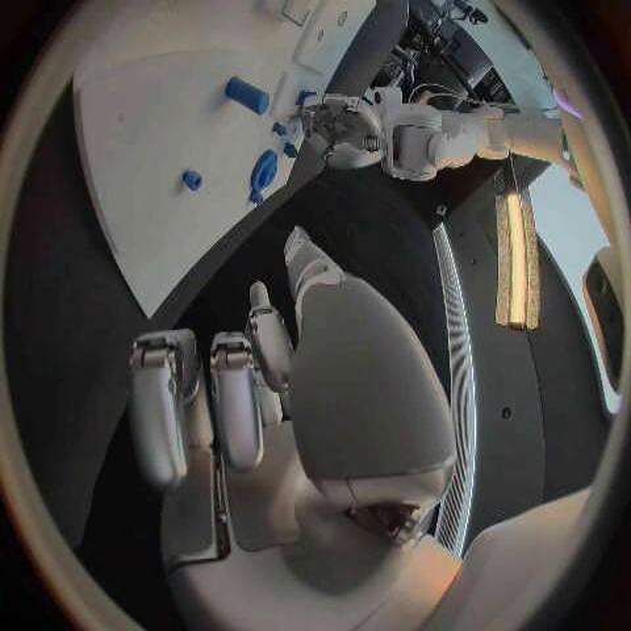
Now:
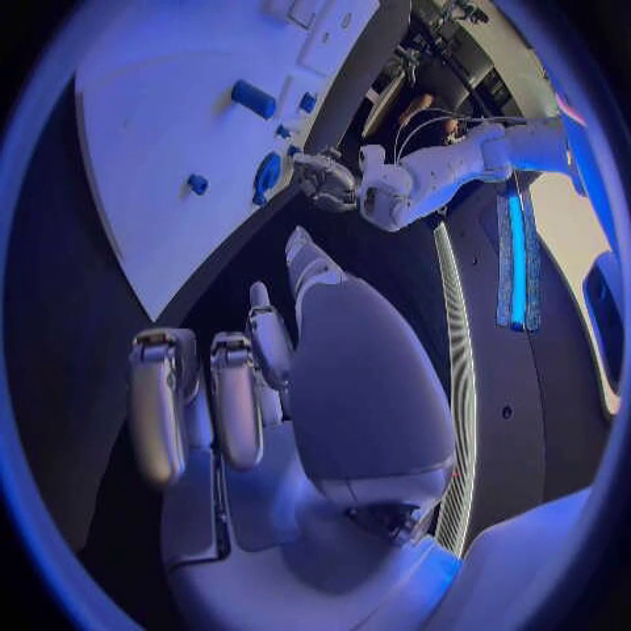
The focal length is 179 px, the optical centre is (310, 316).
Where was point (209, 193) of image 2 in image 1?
[204, 190]
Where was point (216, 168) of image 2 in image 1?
[210, 165]
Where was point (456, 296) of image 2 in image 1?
[455, 295]
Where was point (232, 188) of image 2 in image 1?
[227, 186]
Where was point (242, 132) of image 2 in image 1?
[237, 129]
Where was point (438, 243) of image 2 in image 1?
[437, 244]
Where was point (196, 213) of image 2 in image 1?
[191, 210]
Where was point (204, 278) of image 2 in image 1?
[201, 276]
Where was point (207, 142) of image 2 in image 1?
[201, 139]
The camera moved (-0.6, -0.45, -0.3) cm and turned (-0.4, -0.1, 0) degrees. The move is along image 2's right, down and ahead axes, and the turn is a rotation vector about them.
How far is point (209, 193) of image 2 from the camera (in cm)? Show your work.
In image 1: (204, 190)
Lens distortion: too large to triangulate
Depth by eye ≈ 16.9 cm
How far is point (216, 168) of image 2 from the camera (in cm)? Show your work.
In image 1: (210, 165)
Lens distortion: too large to triangulate
Depth by eye ≈ 15.2 cm
